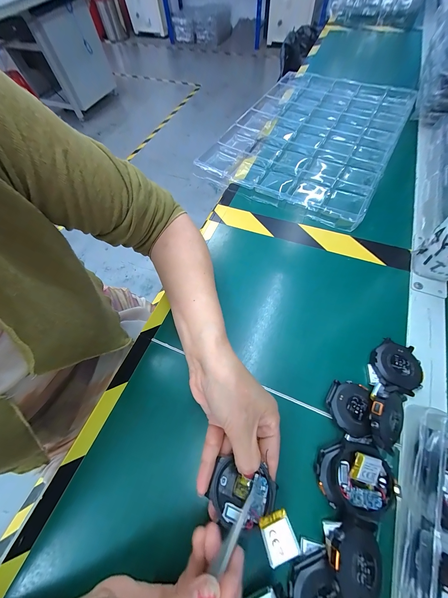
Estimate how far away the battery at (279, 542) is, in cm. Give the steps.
Edge pixels: (269, 514), (287, 562)
Actual size ~ 3.5 cm
Size in pixels = sqrt((287 - 269)**2 + (562 - 514)**2) = 51 px
Focal length ~ 210 px
Depth = focal length * actual size / size in pixels = 210 * 3.5 / 51 = 14.4 cm
